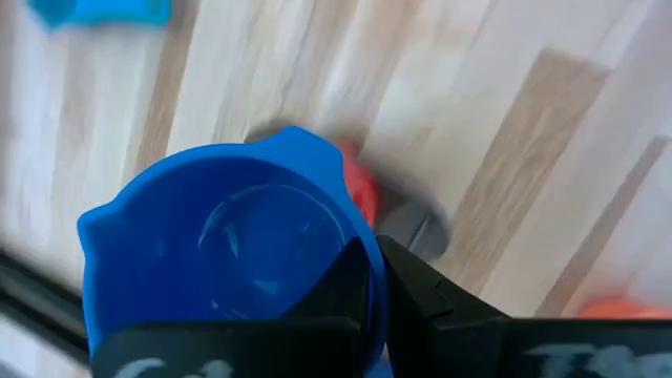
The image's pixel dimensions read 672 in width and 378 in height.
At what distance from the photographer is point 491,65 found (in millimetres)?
239

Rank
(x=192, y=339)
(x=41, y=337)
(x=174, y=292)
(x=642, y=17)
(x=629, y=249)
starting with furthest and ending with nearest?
(x=41, y=337) > (x=629, y=249) > (x=642, y=17) > (x=174, y=292) > (x=192, y=339)

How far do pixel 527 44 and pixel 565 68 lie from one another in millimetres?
30

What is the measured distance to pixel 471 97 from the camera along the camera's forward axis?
9.72 inches

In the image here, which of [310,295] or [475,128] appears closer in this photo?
[310,295]

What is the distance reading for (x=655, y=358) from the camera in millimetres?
36

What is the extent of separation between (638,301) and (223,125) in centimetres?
35.7

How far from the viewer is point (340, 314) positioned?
0.060 m

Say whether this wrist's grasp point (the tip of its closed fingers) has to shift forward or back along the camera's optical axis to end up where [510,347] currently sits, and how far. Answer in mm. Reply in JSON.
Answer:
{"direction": "back", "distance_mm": 74}

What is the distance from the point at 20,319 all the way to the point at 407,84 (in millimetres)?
526

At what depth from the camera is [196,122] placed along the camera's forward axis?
311 mm

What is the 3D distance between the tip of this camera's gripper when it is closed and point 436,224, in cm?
17.7

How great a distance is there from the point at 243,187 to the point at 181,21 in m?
0.240

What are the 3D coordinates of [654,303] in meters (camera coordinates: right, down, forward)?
(0.228, 0.081, 0.244)

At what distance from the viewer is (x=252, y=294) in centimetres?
14.0

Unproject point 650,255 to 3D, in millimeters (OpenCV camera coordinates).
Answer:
(220, 45, 238)

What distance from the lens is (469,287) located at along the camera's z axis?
27.7 centimetres

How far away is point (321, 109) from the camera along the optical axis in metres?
0.278

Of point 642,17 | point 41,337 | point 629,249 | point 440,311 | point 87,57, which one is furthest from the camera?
point 41,337

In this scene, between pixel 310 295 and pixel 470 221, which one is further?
pixel 470 221

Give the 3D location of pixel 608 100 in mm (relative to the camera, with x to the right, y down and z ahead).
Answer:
(180, -62, 225)

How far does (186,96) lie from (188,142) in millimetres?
42

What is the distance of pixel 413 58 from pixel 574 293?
216mm

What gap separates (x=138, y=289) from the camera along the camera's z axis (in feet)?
0.364

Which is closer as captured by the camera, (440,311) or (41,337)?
(440,311)

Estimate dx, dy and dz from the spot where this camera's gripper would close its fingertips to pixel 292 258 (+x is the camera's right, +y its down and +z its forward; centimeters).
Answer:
(-2.9, 0.8, 2.9)

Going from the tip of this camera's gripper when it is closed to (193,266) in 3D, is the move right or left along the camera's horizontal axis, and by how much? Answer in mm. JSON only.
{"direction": "left", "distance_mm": 66}
